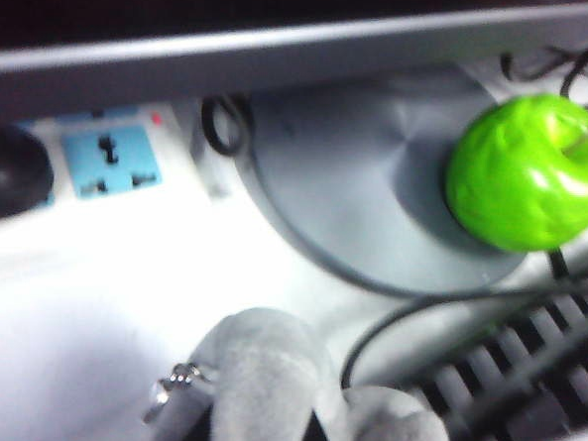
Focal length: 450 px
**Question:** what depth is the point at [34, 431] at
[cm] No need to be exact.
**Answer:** around 17 centimetres

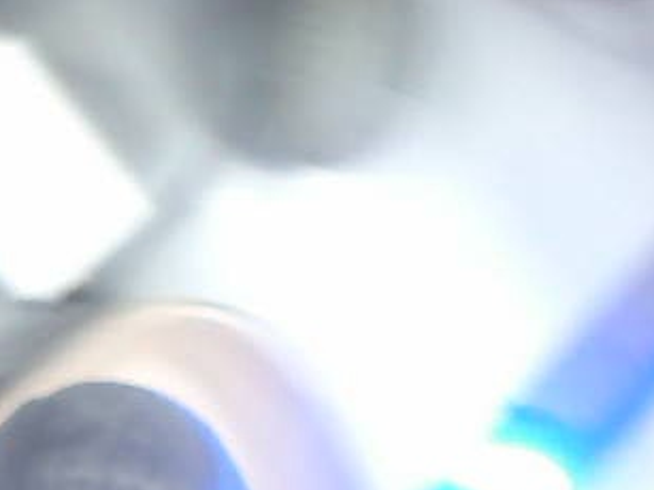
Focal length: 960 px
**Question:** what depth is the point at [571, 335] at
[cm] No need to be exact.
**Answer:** around 37 centimetres

